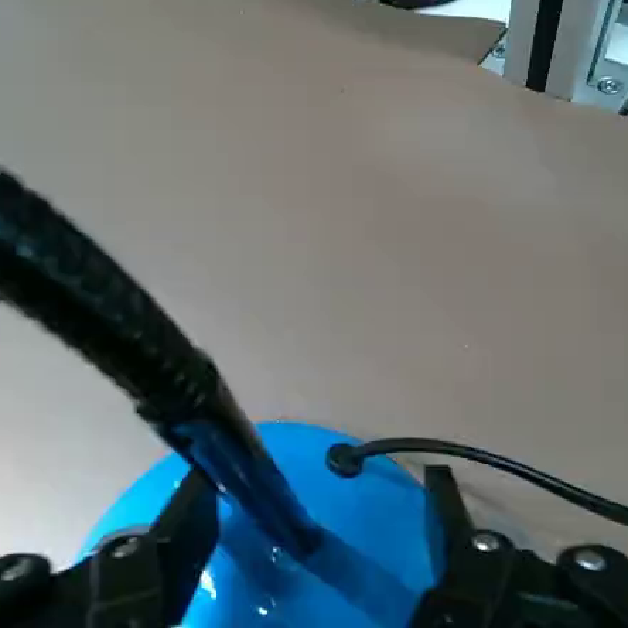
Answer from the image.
Q1. What vertical offset, in the gripper frame, lies between the black gooseneck at [57, 304] and the gripper's approach axis? Reply in plain English.
A1. Relative to where the jaws point in the wrist view, the black gooseneck at [57, 304] is 6.6 cm up.

Q2. Relative to my gripper, is the black gooseneck at [57, 304] on the left or the right? Reply in plain English.
A2. In the photo, the black gooseneck at [57, 304] is found to the left of the gripper.

